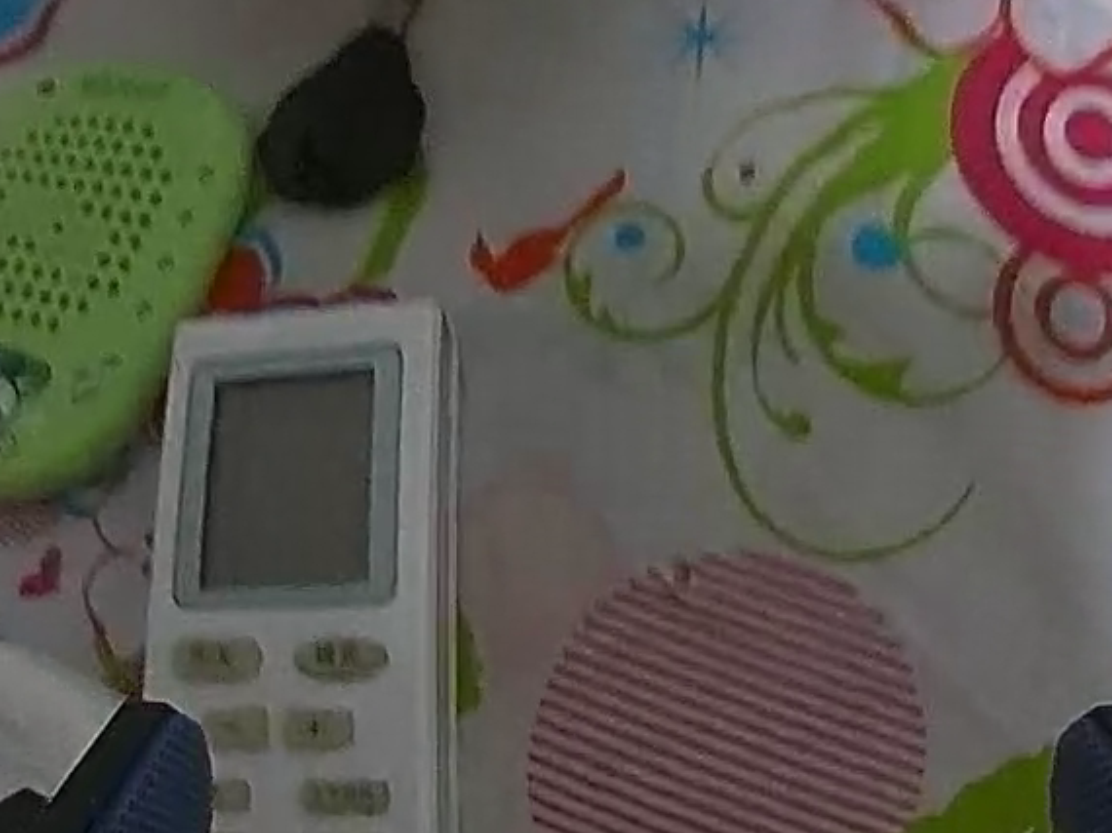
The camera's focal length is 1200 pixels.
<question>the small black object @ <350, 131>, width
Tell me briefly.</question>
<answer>35 mm wide.</answer>
